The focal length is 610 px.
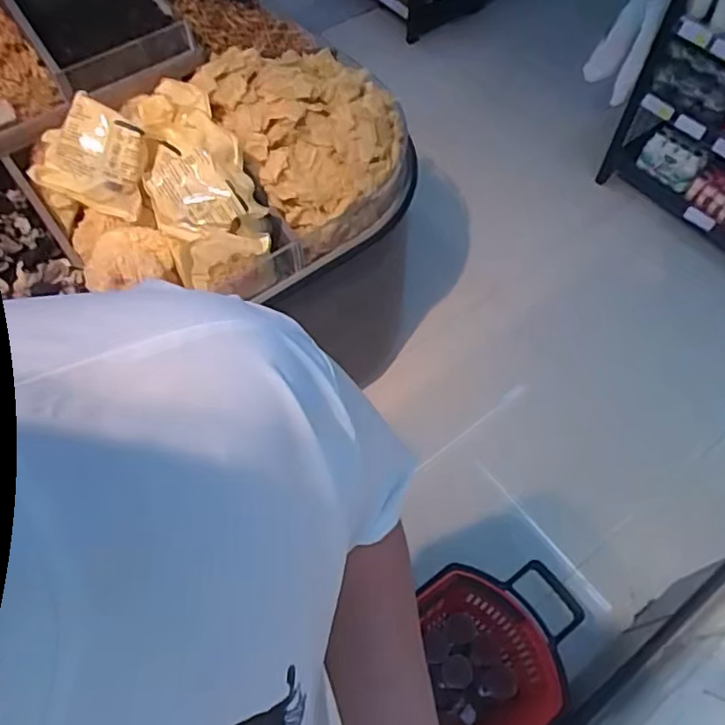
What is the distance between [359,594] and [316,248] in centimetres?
98.5

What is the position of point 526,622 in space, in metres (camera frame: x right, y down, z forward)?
(0.338, 0.535, 1.262)

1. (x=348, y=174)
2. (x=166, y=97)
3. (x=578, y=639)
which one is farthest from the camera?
(x=578, y=639)

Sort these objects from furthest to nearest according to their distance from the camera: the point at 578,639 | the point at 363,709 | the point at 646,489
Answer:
the point at 646,489 → the point at 578,639 → the point at 363,709

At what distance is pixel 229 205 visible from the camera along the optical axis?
3.668ft

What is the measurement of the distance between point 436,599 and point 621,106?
178.2cm

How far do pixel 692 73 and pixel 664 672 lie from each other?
1687 mm

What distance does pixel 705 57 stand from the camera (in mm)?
1759

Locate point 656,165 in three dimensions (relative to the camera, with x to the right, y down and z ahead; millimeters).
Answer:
(1011, -679, 2108)

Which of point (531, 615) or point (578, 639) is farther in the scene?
point (578, 639)

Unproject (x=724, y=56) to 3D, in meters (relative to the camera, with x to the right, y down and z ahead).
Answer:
(0.993, -0.839, 1.681)

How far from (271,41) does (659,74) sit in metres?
1.236

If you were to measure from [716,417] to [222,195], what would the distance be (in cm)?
211.1

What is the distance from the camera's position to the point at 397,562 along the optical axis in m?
0.462

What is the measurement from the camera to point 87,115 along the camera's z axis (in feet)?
3.368

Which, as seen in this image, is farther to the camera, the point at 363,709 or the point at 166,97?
the point at 166,97

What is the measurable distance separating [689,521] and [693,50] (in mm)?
1675

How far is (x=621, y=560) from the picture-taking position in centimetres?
249.6

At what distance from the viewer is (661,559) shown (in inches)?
95.14

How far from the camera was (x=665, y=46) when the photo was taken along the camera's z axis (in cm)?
185.4

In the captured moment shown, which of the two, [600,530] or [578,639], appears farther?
[600,530]

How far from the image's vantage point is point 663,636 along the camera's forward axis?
101.2 centimetres

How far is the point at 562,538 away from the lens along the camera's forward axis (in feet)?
8.650
